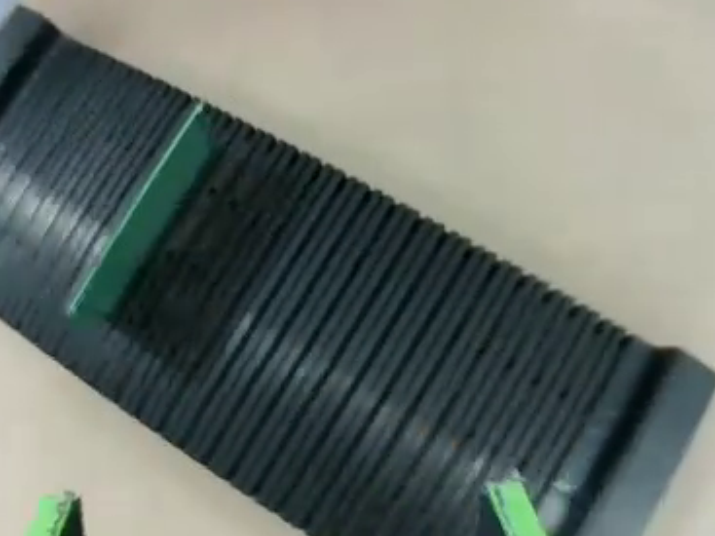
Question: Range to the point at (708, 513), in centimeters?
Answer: 35.1 cm

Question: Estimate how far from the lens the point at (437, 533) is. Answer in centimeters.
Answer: 34.0 cm

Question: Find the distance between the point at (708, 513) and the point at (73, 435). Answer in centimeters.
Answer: 37.3 cm

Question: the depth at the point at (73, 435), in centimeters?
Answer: 38.6 cm

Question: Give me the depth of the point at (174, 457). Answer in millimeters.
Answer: 377 mm

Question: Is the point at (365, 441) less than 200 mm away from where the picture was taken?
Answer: no

